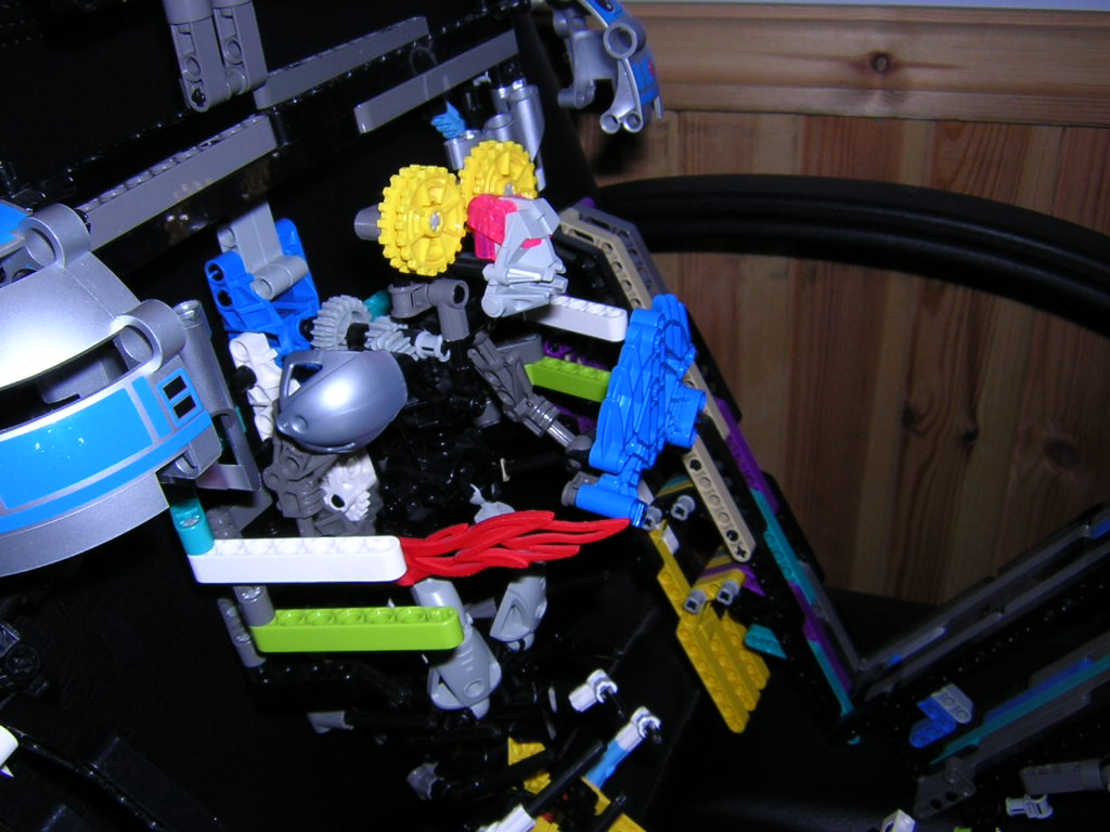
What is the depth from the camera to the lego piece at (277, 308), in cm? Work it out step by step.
Opposite edges: (232, 224), (279, 364)
True span across the view ~ 4.4 cm
Span in the image = sqrt((279 - 232)**2 + (364 - 224)**2) = 148 px
Focal length ~ 1150 px
Distance from the camera = focal length * true span / span in the image = 1150 * 4.4 / 148 = 34.2 cm
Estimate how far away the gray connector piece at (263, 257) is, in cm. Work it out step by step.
Opposite edges: (239, 217), (288, 290)
True span across the view ~ 2.5 cm
Span in the image = sqrt((288 - 239)**2 + (290 - 217)**2) = 88 px
Distance from the camera = focal length * true span / span in the image = 1150 * 2.5 / 88 = 32.7 cm
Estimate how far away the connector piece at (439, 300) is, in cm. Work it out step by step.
Opposite edges: (391, 311), (466, 311)
True span across the view ~ 2.1 cm
Span in the image = 466 - 391 = 75 px
Distance from the camera = focal length * true span / span in the image = 1150 * 2.1 / 75 = 32.2 cm
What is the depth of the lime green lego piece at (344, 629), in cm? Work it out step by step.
Opposite edges: (250, 632), (463, 628)
True span across the view ~ 5.4 cm
Span in the image = sqrt((463 - 250)**2 + (632 - 628)**2) = 213 px
Distance from the camera = focal length * true span / span in the image = 1150 * 5.4 / 213 = 29.2 cm
